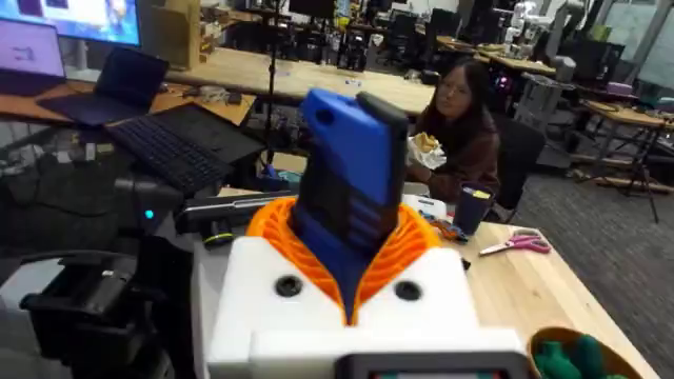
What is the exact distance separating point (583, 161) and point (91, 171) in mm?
3886

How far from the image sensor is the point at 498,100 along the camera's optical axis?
3.675m

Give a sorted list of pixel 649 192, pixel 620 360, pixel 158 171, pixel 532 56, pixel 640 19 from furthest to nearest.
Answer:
pixel 640 19
pixel 532 56
pixel 649 192
pixel 158 171
pixel 620 360

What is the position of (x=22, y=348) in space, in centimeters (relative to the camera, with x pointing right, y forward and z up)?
(-24.6, 29.7, -12.7)

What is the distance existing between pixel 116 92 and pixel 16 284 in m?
1.387

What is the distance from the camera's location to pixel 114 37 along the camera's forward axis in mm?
1611

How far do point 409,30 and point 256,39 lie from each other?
1.752 meters

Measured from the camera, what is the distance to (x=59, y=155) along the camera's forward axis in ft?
7.289

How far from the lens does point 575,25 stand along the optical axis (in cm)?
351.8

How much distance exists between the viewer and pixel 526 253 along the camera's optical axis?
2.885ft

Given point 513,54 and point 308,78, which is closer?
point 308,78

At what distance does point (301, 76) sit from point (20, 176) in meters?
1.603

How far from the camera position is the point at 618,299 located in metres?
1.914

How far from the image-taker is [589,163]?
11.517 feet

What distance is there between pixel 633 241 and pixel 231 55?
2.877m

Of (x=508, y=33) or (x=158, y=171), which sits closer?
(x=158, y=171)

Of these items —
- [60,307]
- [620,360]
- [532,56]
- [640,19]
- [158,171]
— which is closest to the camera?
[60,307]

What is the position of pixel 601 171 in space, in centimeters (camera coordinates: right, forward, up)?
(235.6, 348.2, 12.1)

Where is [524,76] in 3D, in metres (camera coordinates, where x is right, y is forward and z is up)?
(1.615, 3.391, 0.954)

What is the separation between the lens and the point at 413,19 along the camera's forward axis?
4.389 meters

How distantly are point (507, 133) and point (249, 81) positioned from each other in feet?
4.131

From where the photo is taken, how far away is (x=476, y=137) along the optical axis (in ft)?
4.449

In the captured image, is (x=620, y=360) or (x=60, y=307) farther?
(x=620, y=360)
